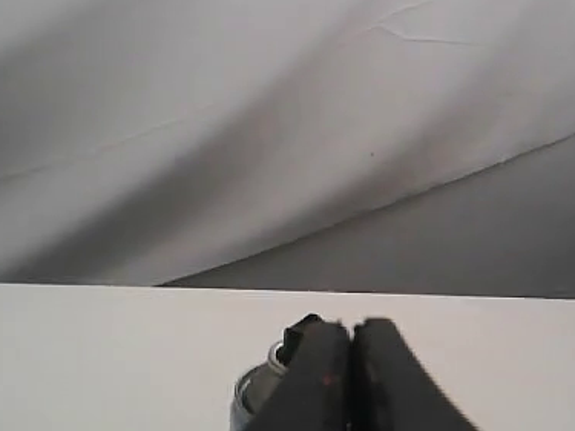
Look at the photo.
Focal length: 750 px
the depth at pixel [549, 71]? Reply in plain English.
Pixel [549, 71] sits about 93.2 cm away.
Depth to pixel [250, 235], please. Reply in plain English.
That's 98.8 cm.
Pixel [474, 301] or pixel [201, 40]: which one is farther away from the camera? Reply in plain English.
My answer is pixel [201, 40].
